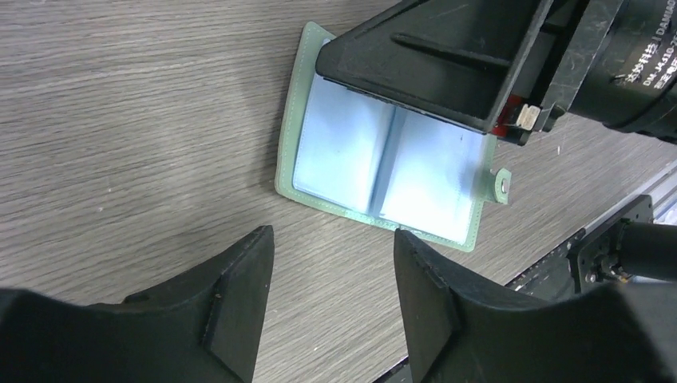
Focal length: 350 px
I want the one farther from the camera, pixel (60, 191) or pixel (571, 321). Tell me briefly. Farther: pixel (60, 191)
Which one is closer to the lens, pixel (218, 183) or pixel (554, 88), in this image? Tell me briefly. Pixel (554, 88), I think.
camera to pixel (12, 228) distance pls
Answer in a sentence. Its depth is about 140 mm.
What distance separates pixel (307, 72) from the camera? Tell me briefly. 202 mm from the camera.
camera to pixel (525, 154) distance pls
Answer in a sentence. Its depth is about 323 mm.
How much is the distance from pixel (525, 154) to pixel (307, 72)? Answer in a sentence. My estimate is 232 mm.
